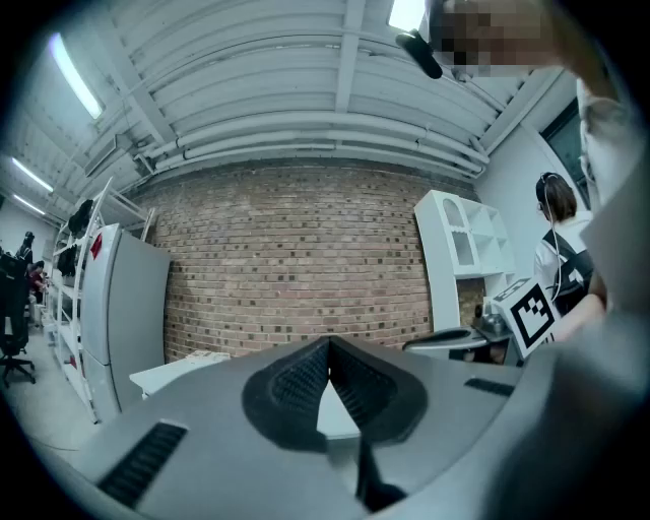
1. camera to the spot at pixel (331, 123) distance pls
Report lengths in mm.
That's 1065 mm.
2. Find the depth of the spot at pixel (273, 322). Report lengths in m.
That's 0.975 m.
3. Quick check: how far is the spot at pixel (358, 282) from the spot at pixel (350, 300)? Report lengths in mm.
Roughly 135 mm in a straight line.
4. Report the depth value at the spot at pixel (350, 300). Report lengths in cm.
Looks like 104.6 cm.
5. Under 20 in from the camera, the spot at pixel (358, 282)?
No.
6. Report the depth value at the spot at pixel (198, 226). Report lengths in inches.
Around 44.9 in.
